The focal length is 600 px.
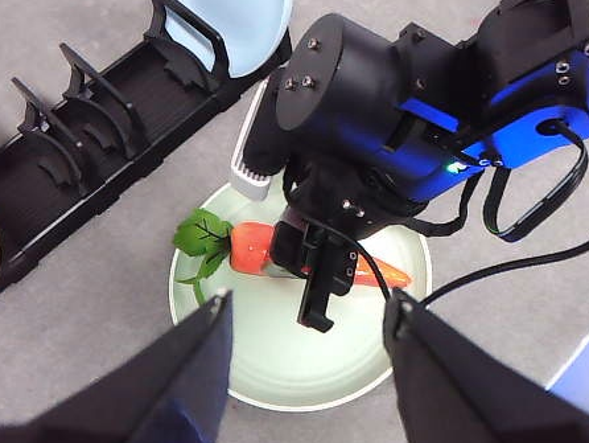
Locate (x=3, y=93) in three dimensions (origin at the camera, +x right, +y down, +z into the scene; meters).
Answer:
(-0.288, -0.127, 0.599)

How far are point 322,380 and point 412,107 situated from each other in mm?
246

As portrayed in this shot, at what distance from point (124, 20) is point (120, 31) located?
0.048 feet

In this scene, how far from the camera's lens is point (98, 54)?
0.61 metres

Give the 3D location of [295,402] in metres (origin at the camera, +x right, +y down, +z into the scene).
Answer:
(0.001, 0.127, 0.432)

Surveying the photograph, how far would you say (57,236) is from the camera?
1.683ft

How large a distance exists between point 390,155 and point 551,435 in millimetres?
227

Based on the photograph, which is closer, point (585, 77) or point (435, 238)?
point (585, 77)

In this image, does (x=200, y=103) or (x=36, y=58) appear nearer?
(x=200, y=103)

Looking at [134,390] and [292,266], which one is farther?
[292,266]

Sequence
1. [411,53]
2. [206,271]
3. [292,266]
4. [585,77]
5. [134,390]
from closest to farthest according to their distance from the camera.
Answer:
[134,390] → [585,77] → [411,53] → [292,266] → [206,271]

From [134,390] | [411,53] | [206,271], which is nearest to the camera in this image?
[134,390]

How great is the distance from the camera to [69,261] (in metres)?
0.51

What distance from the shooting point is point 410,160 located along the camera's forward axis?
11.18 inches

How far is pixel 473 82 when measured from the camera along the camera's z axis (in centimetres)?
27.2

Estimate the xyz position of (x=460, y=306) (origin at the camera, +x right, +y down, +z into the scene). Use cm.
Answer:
(12.5, 6.4, 45.5)

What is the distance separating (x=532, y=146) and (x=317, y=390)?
0.791 feet

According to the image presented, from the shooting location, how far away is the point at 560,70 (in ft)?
0.78

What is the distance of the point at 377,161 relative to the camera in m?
0.29

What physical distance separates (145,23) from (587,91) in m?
0.49

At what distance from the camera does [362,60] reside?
260 mm

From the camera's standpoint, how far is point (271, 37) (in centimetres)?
49.5

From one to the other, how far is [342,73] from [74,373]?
1.103ft
